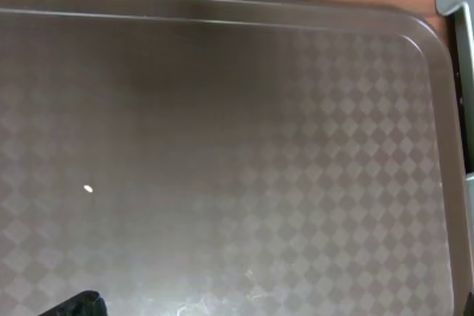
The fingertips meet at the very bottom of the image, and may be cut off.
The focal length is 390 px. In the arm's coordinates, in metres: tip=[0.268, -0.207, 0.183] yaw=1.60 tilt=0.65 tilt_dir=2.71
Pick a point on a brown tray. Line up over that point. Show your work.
Brown tray: at (181, 153)
Spot straight below the gripper: (196, 250)
Error right in the image ≈ -0.013 m
Error up in the image ≈ 0.068 m
Image right, in the arm's axes = (cos(yaw), sin(yaw)) = (cos(1.60), sin(1.60)) = (-0.029, 1.000)
Image up, in the arm's axes = (-sin(yaw), cos(yaw)) = (-1.000, -0.029)
Move = error right * image right + error up * image up = -0.013 * (-0.029, 1.000) + 0.068 * (-1.000, -0.029) = (-0.068, -0.015) m
Goal = tip + move = (0.268, -0.207) + (-0.068, -0.015) = (0.200, -0.222) m
Distance to move = sqrt((-0.068)^2 + (-0.015)^2) = 0.070 m
Already lined up (within 0.02 m)? 0.070 >= 0.02, so no
